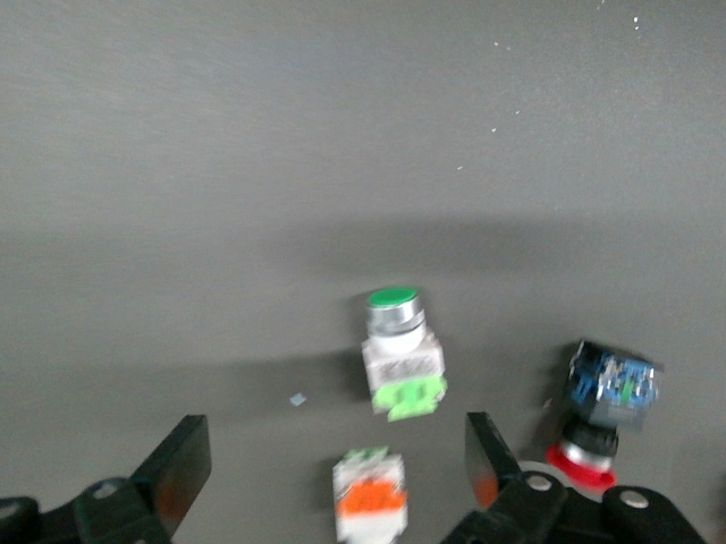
The orange-faced switch at [371, 507] is at a depth of 23.8 centimeters.
Seen from the camera, the surface at [430, 245] lies at a depth of 23.5 centimeters.
A straight line from the orange-faced switch at [371, 507] to the surface at [116, 430] would be 14.9 centimeters long.
The surface at [290, 103] appears at a camera distance of 21.1 centimeters.
Relative to the camera, the surface at [109, 252] sits at a depth of 22.1 centimeters.
Of the surface at [329, 288] and the surface at [700, 415], the camera is closer to the surface at [329, 288].
